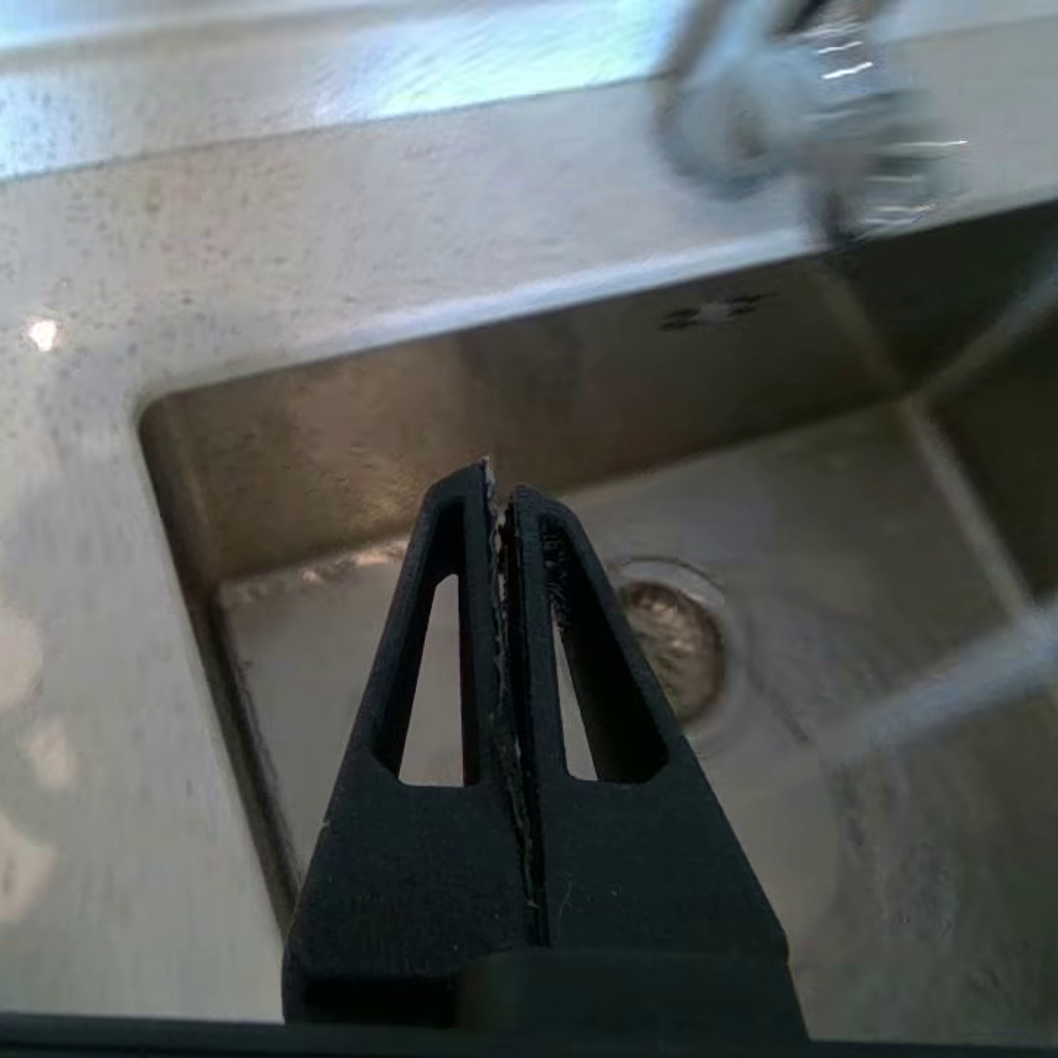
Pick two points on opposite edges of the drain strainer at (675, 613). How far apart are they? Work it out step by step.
Actual size ≈ 9.0 cm
Opposite edges: (648, 560), (720, 698)
Size in the image = √((720 - 648)² + (698 - 560)²) = 156 px
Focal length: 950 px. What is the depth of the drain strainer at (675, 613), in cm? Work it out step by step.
Depth = focal length · actual size / size in the image = 950 · 9.0 / 156 = 54.8 cm
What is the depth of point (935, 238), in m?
0.449
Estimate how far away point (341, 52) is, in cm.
35.8
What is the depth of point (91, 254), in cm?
35.9
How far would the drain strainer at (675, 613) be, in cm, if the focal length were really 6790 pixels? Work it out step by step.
Depth = focal length · actual size / size in the image = 6790 · 9.0 / 156 = 391.7 cm
